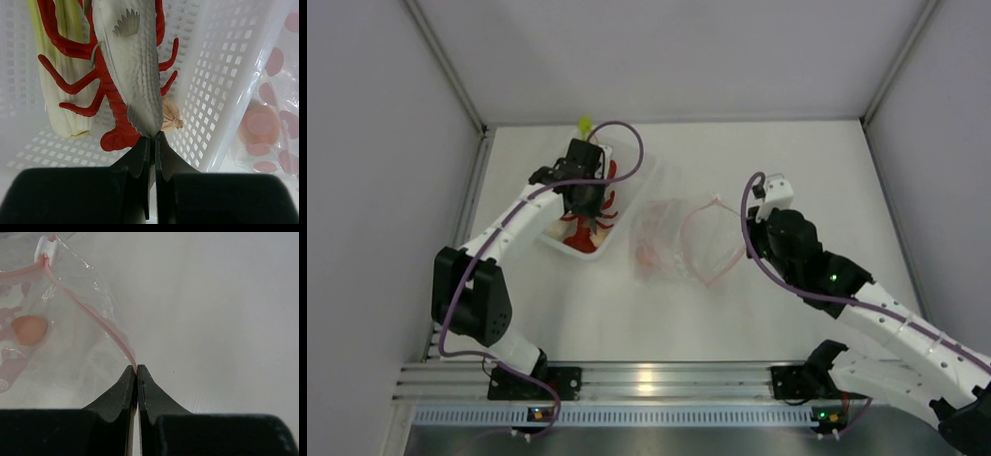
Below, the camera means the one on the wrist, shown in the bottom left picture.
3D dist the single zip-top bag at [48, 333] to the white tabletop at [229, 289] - 0.319 metres.
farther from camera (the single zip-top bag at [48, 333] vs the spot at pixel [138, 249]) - The spot at pixel [138, 249].
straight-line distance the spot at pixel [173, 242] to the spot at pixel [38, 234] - 0.235 metres.
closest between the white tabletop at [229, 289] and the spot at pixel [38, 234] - The spot at pixel [38, 234].
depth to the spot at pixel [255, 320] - 0.365 metres.
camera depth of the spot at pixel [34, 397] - 0.336 metres.
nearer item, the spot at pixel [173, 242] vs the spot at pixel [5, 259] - The spot at pixel [5, 259].
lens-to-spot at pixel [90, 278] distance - 0.383 metres.
